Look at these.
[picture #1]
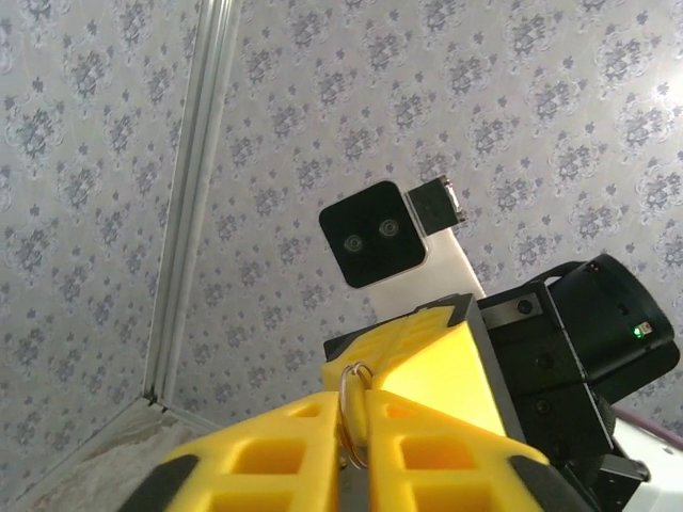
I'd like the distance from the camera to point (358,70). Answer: It's about 58.6 cm away.
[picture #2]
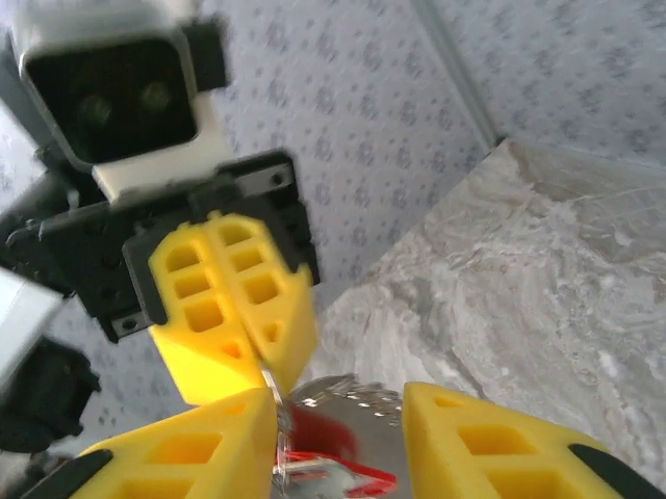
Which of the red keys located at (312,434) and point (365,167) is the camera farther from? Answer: point (365,167)
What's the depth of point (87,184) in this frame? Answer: Depth: 22.9 cm.
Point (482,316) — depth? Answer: Point (482,316) sits about 59.1 cm away.
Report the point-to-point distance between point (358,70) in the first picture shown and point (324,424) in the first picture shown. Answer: Somewhere around 58.8 cm.
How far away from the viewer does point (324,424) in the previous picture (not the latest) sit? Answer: Roughly 7.4 cm.
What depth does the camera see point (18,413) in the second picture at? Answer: Roughly 36.8 cm.
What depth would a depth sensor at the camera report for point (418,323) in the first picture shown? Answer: 14.3 cm, roughly.
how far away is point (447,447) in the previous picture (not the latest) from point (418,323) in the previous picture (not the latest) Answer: Estimated: 7.3 cm.
